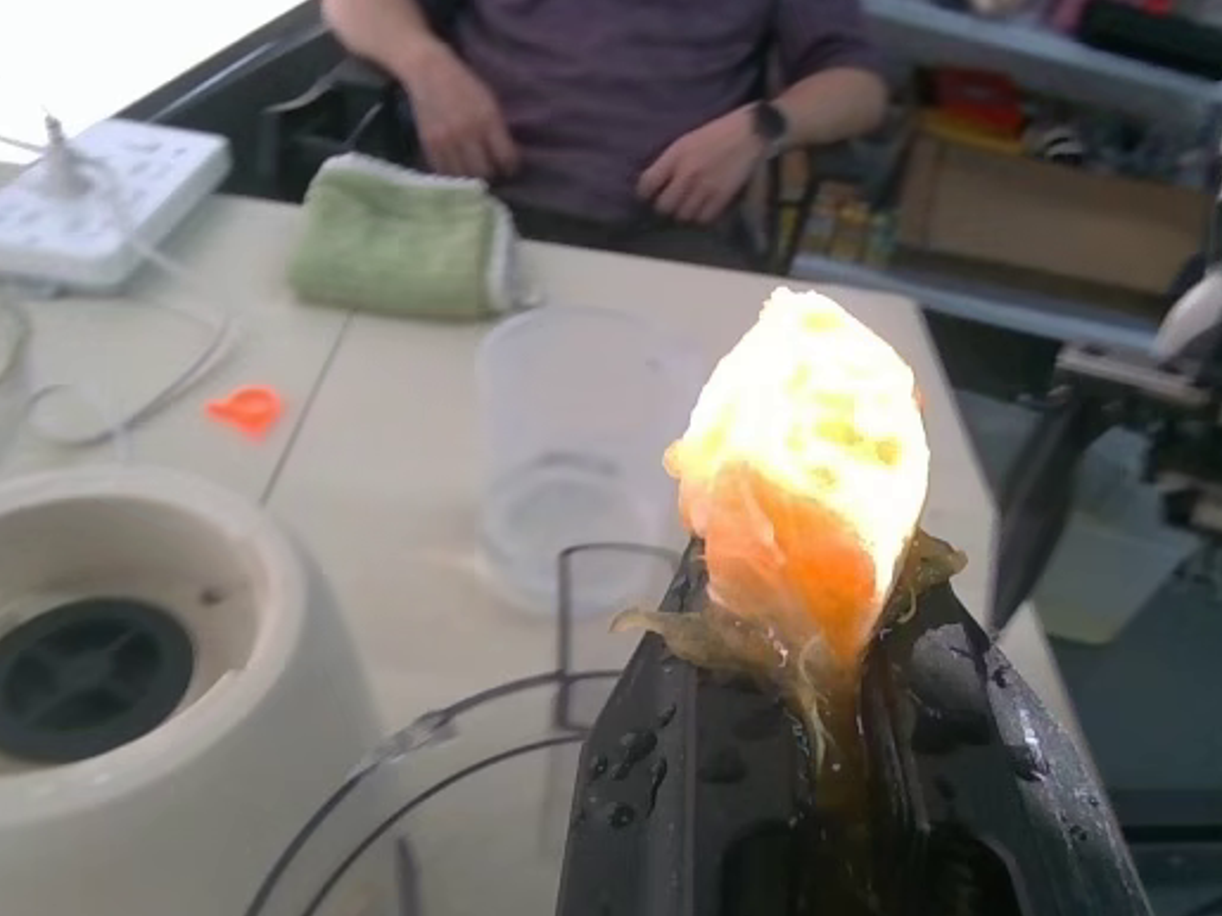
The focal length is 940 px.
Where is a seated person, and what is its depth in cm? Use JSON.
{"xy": [596, 34], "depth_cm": 93.6}
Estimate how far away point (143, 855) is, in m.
0.184
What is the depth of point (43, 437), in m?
0.432
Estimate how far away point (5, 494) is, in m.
0.218
